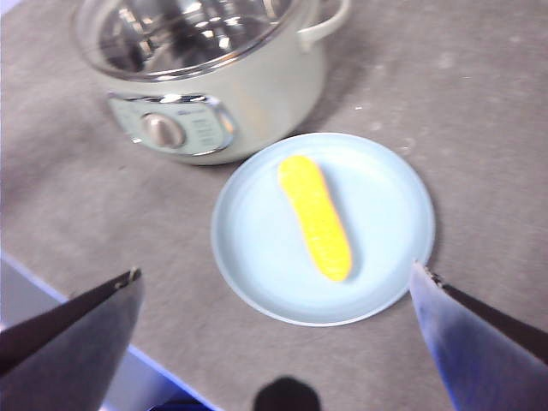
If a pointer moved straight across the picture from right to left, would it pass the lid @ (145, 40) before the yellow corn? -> No
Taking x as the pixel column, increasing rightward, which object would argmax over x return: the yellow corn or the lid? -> The yellow corn
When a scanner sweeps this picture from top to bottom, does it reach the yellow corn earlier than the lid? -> No
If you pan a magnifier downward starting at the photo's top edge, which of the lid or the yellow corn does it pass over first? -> The lid
